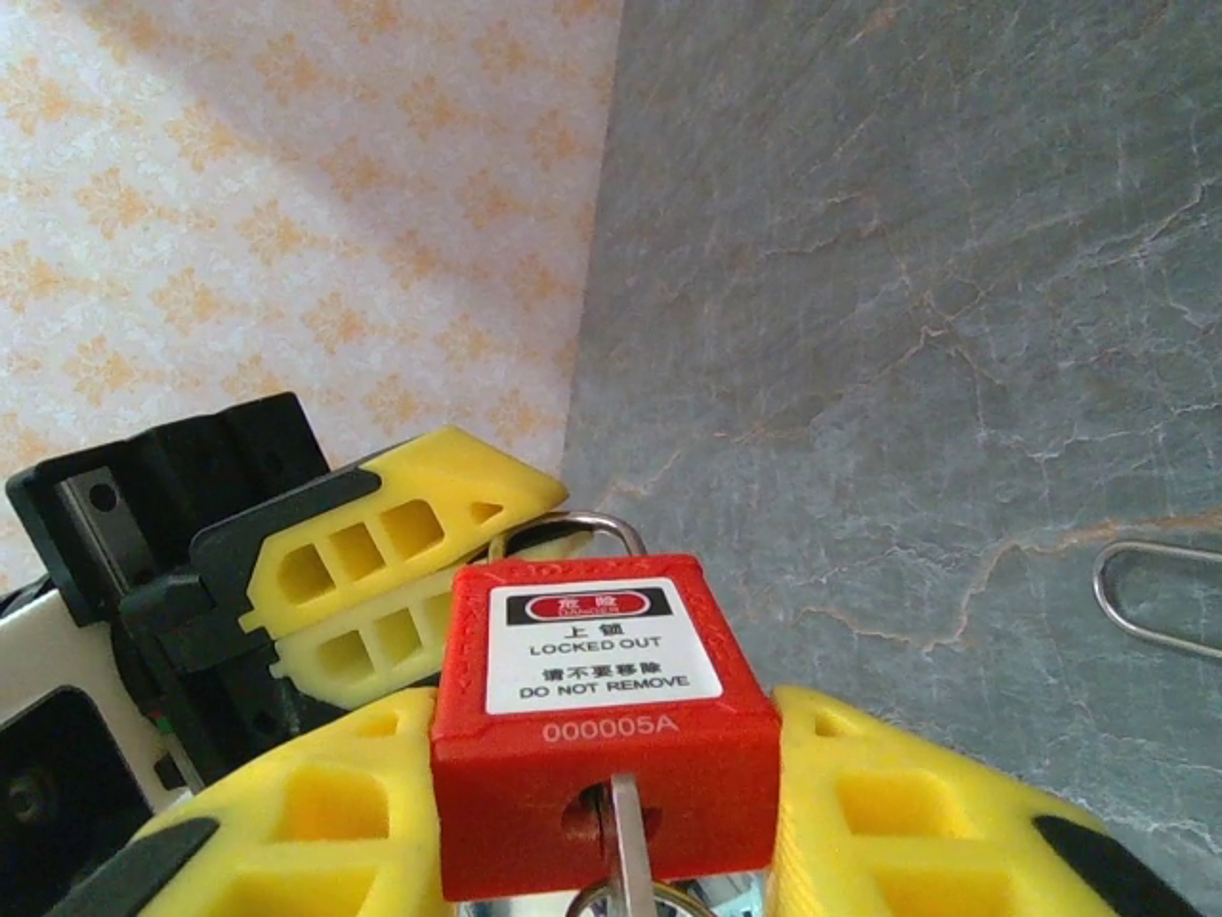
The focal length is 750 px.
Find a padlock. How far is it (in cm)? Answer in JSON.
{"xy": [592, 669], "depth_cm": 8.8}
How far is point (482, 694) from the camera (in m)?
0.084
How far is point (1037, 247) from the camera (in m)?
0.262
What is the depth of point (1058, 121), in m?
0.258
